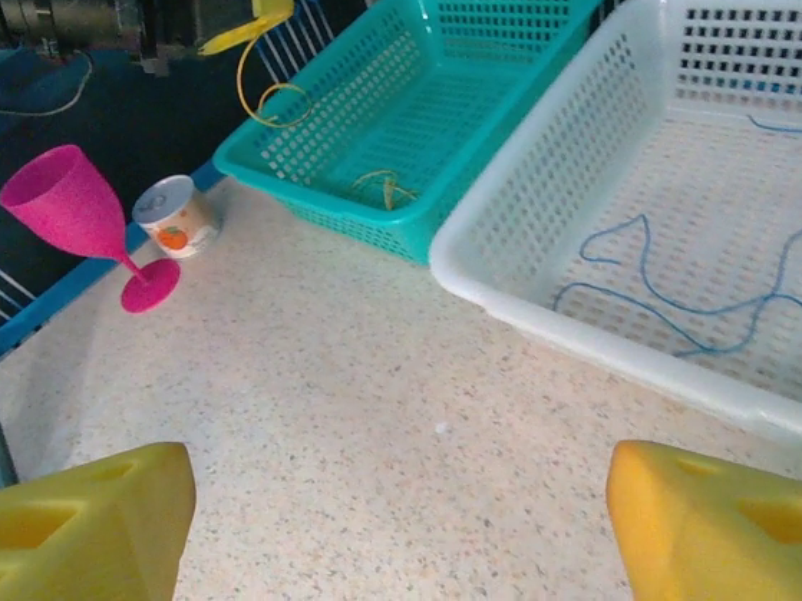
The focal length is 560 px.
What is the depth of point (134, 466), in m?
0.081
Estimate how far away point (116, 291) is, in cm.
63.7
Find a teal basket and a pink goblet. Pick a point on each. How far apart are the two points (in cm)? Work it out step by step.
Teal basket: at (425, 85), depth ≈ 68.9 cm
Pink goblet: at (59, 192), depth ≈ 48.3 cm
Offset in the image plane ≈ 36.5 cm
Depth offset = 68.9 - 48.3 = 20.6 cm
Straight-line distance = √(offset in the image plane² + depth offset²) = √(36.5² + 20.6²) = 41.9 cm
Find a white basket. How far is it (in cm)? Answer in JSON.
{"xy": [642, 128], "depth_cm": 49.8}
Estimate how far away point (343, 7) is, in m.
0.821
